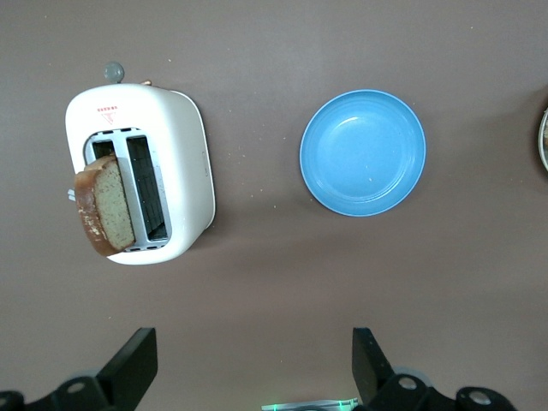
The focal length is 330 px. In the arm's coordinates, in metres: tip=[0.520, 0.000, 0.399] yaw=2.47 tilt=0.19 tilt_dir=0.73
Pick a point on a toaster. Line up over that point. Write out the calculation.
Toaster: at (151, 126)
Going straight down, the gripper lands at: (278, 180)
Offset right in the picture ≈ -0.143 m
Offset up in the picture ≈ 0.096 m
Picture right, in the arm's axes = (cos(yaw), sin(yaw)) = (cos(2.47), sin(2.47)) = (-0.783, 0.622)
Picture up, in the arm's axes = (-sin(yaw), cos(yaw)) = (-0.622, -0.783)
Move = offset right × picture right + offset up × picture up = -0.143 × (-0.783, 0.622) + 0.096 × (-0.622, -0.783) = (0.052, -0.164) m
Target = tip + move = (0.520, 0.000) + (0.052, -0.164) = (0.572, -0.164) m
Length of the move = √(0.052² + (-0.164)²) = 0.172 m
Lined up to begin with (within 0.02 m)? 0.172 ≥ 0.02, so no
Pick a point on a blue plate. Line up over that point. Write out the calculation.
Blue plate: at (364, 143)
Going straight down, the gripper lands at: (278, 180)
Offset right in the picture ≈ 0.139 m
Offset up in the picture ≈ 0.060 m
Picture right, in the arm's axes = (cos(yaw), sin(yaw)) = (cos(2.47), sin(2.47)) = (-0.783, 0.622)
Picture up, in the arm's axes = (-sin(yaw), cos(yaw)) = (-0.622, -0.783)
Move = offset right × picture right + offset up × picture up = 0.139 × (-0.783, 0.622) + 0.060 × (-0.622, -0.783) = (-0.146, 0.039) m
Target = tip + move = (0.520, 0.000) + (-0.146, 0.039) = (0.374, 0.039) m
Length of the move = √((-0.146)² + 0.039²) = 0.151 m
Lined up to begin with (within 0.02 m)? 0.151 ≥ 0.02, so no
